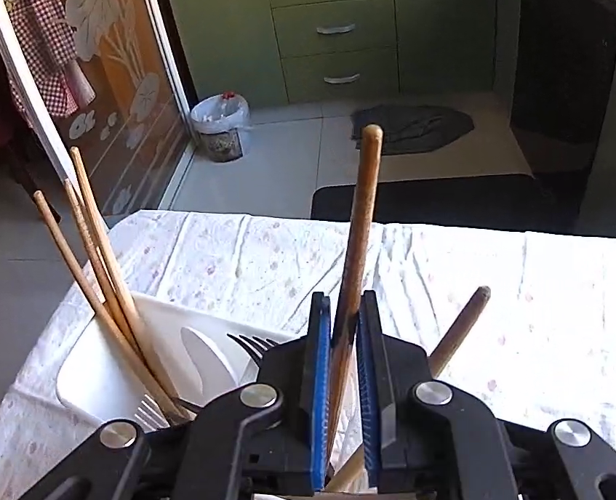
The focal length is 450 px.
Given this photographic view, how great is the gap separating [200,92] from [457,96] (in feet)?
3.652

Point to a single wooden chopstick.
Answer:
(361, 216)

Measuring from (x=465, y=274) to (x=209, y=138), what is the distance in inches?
59.83

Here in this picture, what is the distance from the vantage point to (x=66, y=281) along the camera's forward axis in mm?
1455

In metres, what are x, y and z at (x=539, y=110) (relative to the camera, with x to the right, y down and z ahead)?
(0.711, -0.419, 1.200)

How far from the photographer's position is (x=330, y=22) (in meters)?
1.542

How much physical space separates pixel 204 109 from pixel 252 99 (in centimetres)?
22.3

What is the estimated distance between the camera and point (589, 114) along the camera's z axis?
0.861m

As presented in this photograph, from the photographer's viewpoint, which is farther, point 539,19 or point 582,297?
point 539,19

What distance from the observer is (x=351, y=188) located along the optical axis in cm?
154.7

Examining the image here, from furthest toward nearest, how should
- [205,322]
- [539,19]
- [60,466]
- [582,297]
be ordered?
[539,19] → [582,297] → [205,322] → [60,466]

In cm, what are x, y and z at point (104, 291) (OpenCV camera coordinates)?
(-9.2, 2.0, 18.9)

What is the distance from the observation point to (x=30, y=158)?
1853 millimetres

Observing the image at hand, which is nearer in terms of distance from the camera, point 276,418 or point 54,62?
point 276,418

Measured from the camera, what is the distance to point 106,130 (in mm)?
1225

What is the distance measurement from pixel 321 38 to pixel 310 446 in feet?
5.724

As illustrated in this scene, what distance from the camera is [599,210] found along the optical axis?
88.0 centimetres

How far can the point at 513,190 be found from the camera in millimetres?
1375
